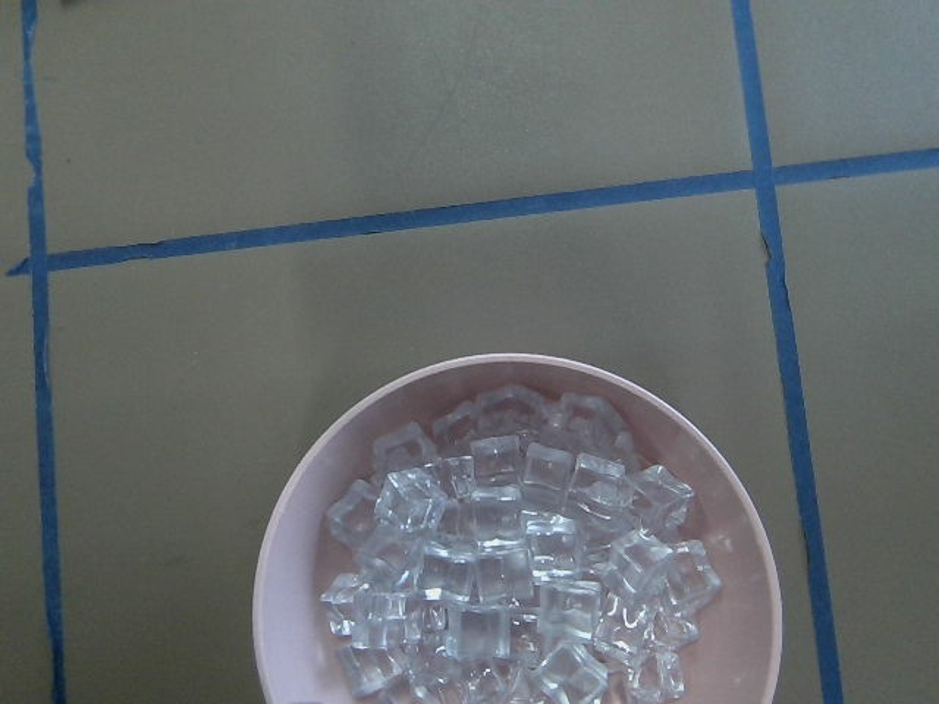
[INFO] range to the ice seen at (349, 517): 31.6 cm
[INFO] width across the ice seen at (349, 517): 2.0 cm
